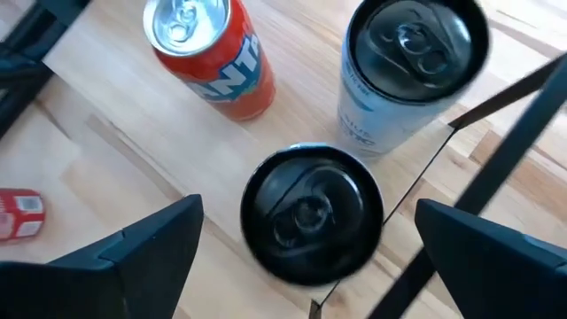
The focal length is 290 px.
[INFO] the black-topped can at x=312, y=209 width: 5.5 cm
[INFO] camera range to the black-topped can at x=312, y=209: 11.3 cm
